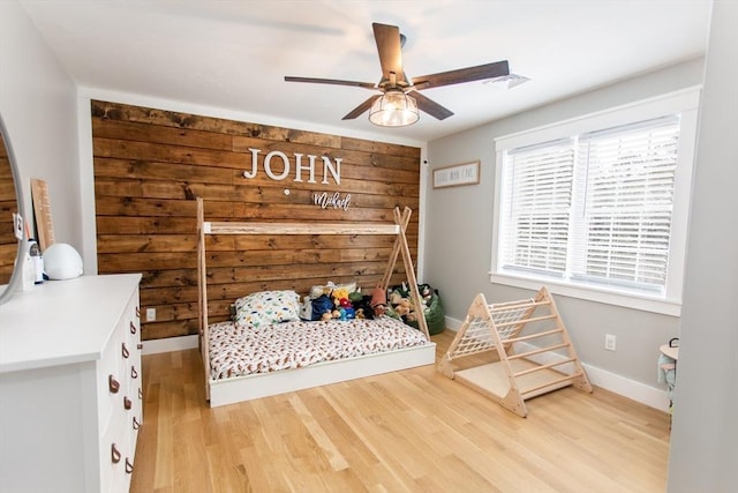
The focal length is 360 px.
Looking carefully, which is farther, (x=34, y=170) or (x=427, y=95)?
(x=427, y=95)

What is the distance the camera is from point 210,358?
248 centimetres

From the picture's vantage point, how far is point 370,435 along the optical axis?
2027 mm

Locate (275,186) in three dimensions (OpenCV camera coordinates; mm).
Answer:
(-930, -593, 3520)

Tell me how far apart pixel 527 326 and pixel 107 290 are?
306 cm

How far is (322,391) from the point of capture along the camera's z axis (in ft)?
8.36

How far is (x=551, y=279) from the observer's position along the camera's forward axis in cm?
298

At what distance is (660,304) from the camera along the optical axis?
2.30 meters

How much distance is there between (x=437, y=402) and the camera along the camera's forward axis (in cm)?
242

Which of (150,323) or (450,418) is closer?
(450,418)

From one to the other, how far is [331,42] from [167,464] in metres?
2.38

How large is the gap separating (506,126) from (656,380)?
2.30 meters

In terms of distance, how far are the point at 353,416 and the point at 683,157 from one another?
2589 mm

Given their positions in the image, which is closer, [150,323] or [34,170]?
[34,170]

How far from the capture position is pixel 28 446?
834mm

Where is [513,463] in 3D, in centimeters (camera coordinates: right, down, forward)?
(74, 110, 181)

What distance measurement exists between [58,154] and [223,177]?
1.22 m

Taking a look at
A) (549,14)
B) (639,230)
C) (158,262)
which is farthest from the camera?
(158,262)

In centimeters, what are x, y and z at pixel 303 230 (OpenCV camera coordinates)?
(-54, -13, 295)

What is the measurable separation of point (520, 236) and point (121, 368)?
307 centimetres

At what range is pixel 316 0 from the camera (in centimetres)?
164

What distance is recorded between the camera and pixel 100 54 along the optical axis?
221cm

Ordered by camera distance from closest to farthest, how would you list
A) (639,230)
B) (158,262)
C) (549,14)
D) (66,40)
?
1. (549,14)
2. (66,40)
3. (639,230)
4. (158,262)
